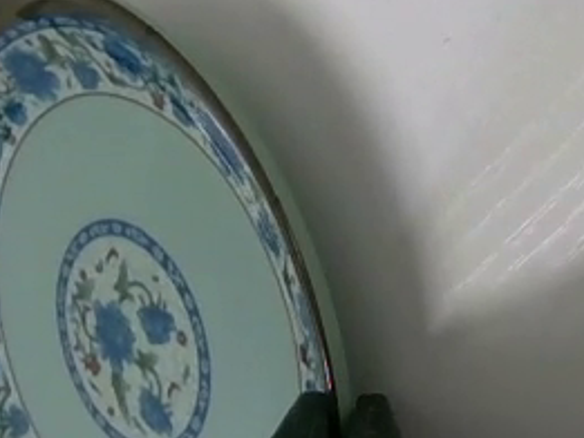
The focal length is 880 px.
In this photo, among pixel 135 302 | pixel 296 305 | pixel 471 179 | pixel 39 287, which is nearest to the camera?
pixel 471 179

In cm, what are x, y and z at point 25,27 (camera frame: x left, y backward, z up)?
(5.3, -18.7, 3.8)

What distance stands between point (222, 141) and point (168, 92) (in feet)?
0.051

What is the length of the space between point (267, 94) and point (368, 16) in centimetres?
2.6

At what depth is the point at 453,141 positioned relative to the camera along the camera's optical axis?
0.130 metres

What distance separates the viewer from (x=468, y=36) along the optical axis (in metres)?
0.126

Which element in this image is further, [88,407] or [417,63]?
[88,407]

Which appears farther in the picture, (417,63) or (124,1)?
(124,1)

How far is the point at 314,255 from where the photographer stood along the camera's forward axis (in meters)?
0.148

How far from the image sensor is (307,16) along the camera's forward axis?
149 mm

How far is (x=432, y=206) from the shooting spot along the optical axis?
13.5 centimetres

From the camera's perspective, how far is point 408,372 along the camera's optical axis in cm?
14.1

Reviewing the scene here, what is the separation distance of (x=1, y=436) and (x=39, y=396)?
20mm

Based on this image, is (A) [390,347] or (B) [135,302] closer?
(A) [390,347]

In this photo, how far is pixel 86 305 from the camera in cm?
19.8

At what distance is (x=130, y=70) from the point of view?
6.72 inches

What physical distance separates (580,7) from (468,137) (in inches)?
0.96

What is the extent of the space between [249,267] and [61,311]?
66 mm

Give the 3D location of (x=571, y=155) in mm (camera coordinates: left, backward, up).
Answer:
(-38, -116, 9)

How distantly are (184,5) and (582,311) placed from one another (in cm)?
9.6

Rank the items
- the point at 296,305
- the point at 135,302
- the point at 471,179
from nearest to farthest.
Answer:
1. the point at 471,179
2. the point at 296,305
3. the point at 135,302

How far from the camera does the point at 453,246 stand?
0.132m

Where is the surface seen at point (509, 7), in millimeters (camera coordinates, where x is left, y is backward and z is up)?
(-30, -121, 29)
